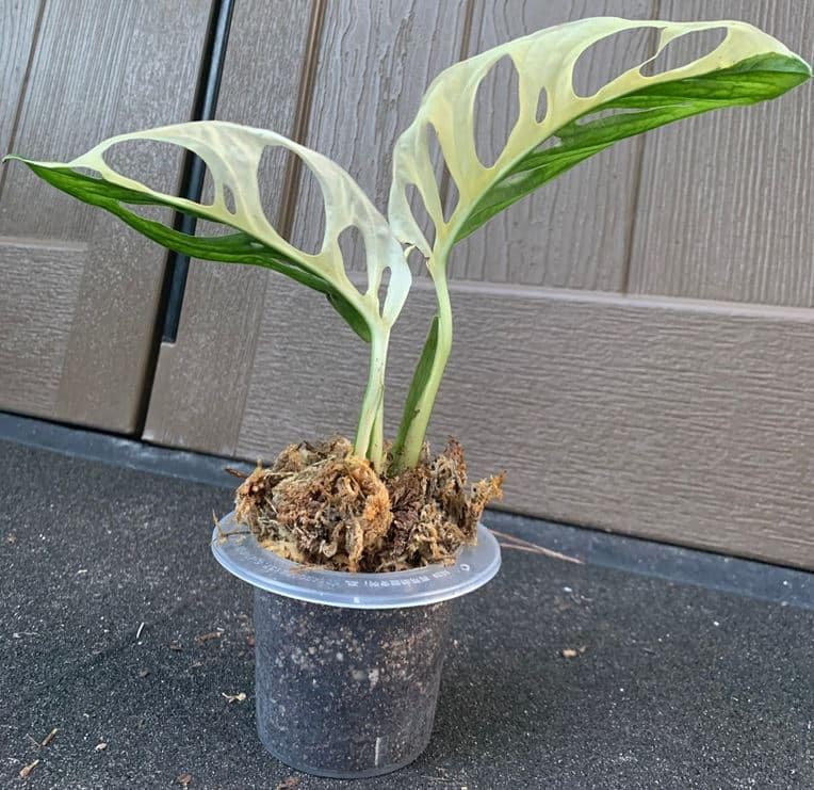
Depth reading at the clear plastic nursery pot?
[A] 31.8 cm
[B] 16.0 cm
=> A
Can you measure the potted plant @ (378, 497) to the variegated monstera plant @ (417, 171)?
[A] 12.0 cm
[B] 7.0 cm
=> A
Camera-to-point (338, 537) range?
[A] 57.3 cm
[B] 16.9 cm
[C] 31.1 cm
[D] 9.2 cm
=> C
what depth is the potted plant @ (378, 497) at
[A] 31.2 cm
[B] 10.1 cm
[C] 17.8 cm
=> A
